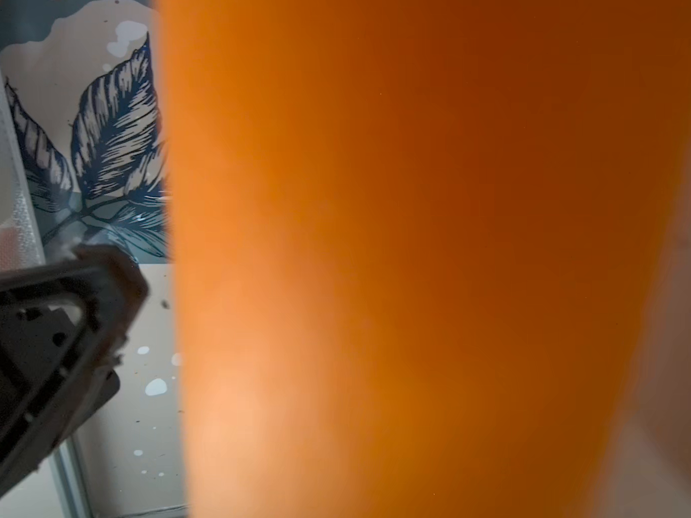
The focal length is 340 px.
If I'm looking through this camera, how far away is the spot at <94, 234>?
[A] 0.179 m
[B] 0.265 m
[C] 0.392 m
Answer: C
Tell me how far into the scene the spot at <107, 335> sits, measured from the camera.
[A] 0.046 m
[B] 0.098 m
Answer: B
Relative to the spot at <135, 510>, how far back does the spot at <2, 346> sit?
[A] 0.009 m
[B] 0.004 m
[C] 0.042 m
[D] 0.020 m
Answer: C
Need depth of the spot at <119, 136> from the camera.
[A] 0.117 m
[B] 0.067 m
[C] 0.359 m
[D] 0.205 m
Answer: C
